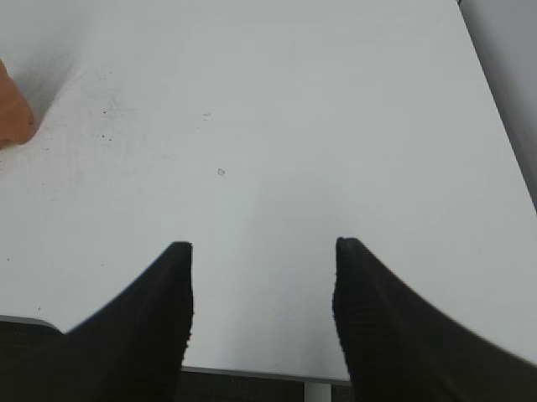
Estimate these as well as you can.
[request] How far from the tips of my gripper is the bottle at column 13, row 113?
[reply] Approximately 39.0cm.
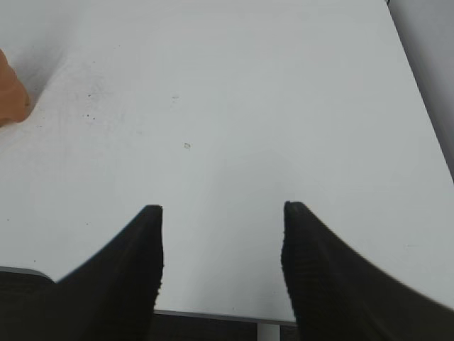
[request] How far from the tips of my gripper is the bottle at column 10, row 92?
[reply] Approximately 39.0cm.
